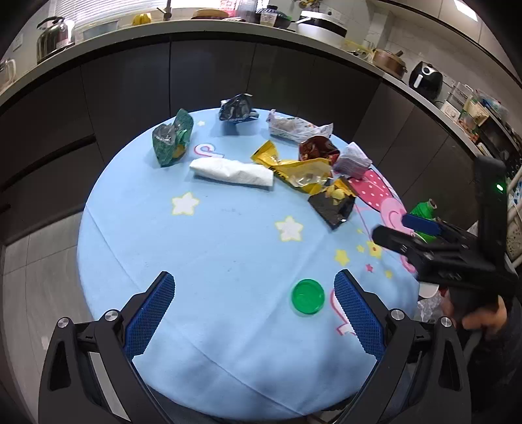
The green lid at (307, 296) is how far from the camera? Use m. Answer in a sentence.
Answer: Relative to the camera, the green lid at (307, 296) sits at a depth of 0.198 metres.
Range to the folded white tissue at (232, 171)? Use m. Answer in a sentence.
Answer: From where the picture was taken, the folded white tissue at (232, 171) is about 0.273 metres away.
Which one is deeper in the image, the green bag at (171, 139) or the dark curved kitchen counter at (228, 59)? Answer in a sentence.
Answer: When the dark curved kitchen counter at (228, 59) and the green bag at (171, 139) are compared by camera distance, the farther is the dark curved kitchen counter.
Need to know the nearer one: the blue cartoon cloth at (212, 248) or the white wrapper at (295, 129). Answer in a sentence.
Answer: The blue cartoon cloth at (212, 248) and the white wrapper at (295, 129) differ in depth, and the closer of them is the blue cartoon cloth.
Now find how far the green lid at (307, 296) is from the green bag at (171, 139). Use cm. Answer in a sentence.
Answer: The green lid at (307, 296) lies at a distance from the green bag at (171, 139) of about 27.3 centimetres.
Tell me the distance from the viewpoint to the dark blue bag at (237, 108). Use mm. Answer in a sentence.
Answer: In this image, the depth of the dark blue bag at (237, 108) is roughly 318 millimetres.
